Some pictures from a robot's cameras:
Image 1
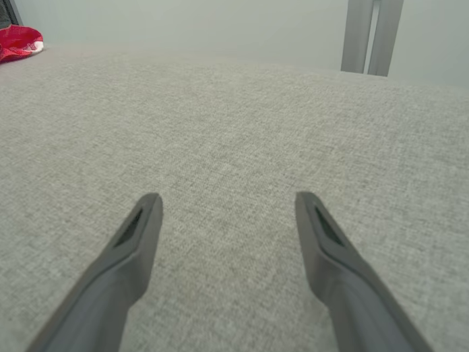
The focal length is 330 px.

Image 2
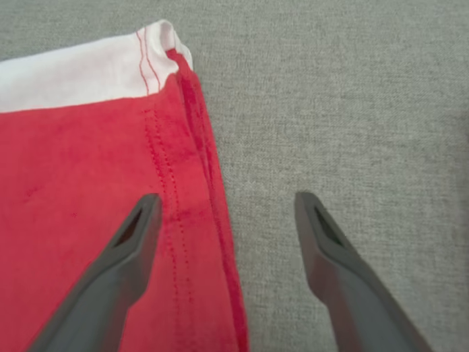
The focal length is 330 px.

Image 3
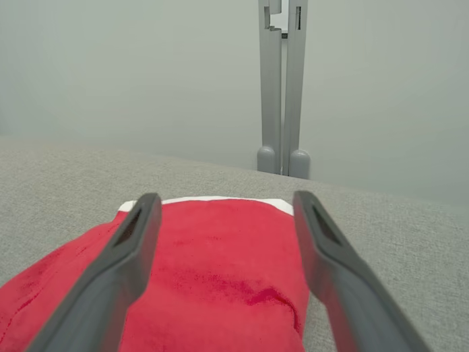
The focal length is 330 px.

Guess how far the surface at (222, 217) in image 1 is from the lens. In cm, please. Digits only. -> 12.8
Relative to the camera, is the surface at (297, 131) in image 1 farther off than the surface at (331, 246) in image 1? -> Yep.
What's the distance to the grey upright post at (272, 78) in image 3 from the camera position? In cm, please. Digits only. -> 62.8
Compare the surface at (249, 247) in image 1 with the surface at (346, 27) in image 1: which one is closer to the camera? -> surface at (249, 247) in image 1
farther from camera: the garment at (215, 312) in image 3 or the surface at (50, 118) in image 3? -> surface at (50, 118) in image 3
